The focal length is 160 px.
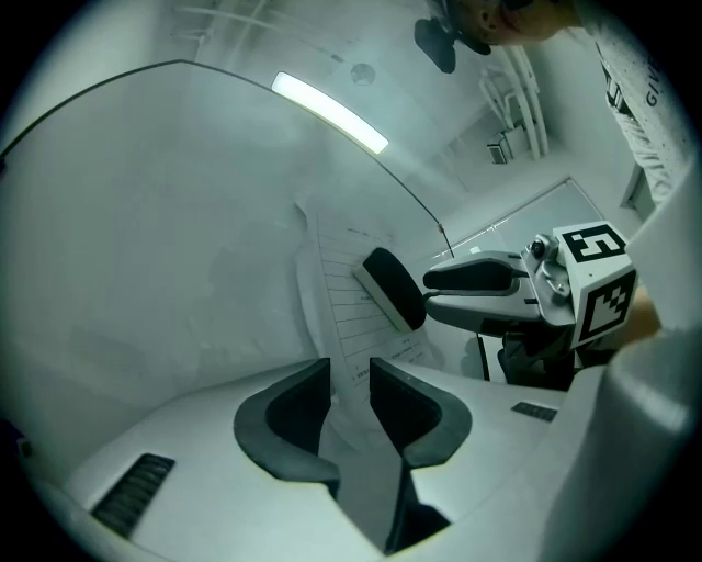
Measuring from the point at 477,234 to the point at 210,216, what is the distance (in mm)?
2426

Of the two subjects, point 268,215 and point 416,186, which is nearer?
point 268,215

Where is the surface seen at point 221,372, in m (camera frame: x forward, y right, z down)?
(0.085, -0.086, 0.062)

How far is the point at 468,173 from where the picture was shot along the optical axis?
5.675 ft

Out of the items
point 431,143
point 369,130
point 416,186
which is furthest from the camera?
point 416,186

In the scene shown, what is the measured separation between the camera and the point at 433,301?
0.454 feet

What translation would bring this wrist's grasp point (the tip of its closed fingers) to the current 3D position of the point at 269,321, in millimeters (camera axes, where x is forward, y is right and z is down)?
(11, -72, -21)

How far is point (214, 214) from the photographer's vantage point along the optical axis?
11.8 cm

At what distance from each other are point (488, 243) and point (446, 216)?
2.147ft

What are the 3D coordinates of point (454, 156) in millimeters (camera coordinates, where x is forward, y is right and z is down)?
(1781, 1459, -1741)

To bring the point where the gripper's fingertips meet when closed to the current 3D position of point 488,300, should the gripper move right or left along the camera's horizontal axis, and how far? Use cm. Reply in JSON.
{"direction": "right", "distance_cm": 10.8}

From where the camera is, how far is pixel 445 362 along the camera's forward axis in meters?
0.278

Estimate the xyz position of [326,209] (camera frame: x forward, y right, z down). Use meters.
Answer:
(0.219, -0.034, -0.099)

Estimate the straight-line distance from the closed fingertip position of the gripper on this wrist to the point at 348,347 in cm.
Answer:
5.0

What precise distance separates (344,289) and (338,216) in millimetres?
112

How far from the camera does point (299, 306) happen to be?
142 mm

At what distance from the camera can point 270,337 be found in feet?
0.382

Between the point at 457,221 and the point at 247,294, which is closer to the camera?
the point at 247,294

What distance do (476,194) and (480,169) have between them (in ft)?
1.207

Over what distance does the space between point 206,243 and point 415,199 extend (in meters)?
0.748

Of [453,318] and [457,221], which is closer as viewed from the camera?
[453,318]

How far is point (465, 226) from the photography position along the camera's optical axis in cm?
184.7

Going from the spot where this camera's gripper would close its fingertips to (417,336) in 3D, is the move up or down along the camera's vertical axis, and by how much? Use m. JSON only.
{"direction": "down", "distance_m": 0.036}

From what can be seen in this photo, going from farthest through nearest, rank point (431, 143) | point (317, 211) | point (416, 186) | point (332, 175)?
point (416, 186) → point (431, 143) → point (332, 175) → point (317, 211)

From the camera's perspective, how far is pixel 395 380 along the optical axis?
72 millimetres

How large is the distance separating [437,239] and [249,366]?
27.81 inches

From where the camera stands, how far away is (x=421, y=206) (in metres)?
0.680
